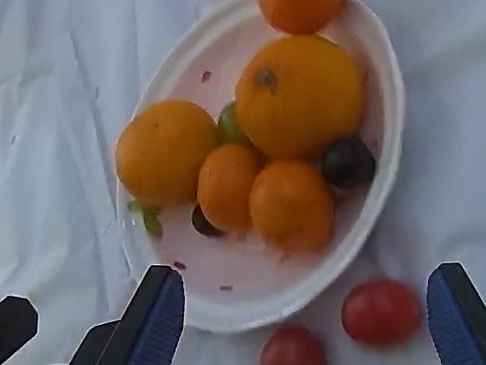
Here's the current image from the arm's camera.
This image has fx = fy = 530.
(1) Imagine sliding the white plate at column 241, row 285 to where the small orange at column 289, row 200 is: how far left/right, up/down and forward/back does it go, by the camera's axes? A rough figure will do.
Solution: Right 3 cm, up 5 cm, back 4 cm.
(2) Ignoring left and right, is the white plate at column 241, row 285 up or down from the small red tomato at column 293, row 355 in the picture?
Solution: Up.
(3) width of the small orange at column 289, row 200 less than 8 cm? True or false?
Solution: True.
